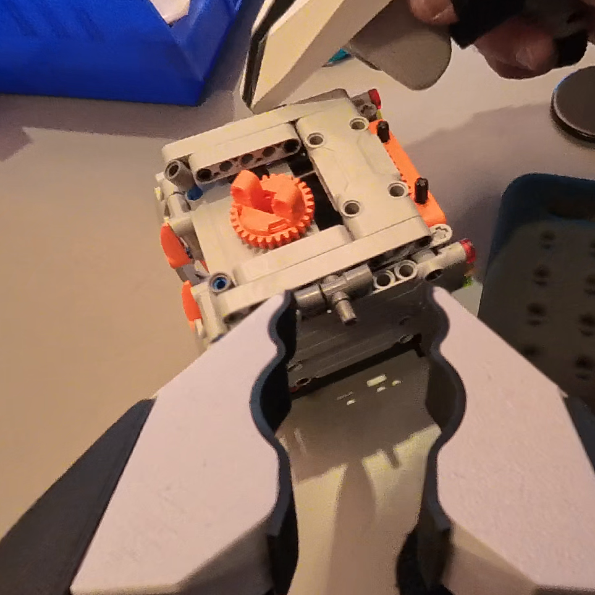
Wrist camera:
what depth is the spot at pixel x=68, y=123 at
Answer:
390 mm
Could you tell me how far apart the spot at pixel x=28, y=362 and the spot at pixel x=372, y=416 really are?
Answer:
194 mm
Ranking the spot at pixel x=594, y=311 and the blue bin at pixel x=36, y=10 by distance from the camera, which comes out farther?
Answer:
The blue bin at pixel x=36, y=10
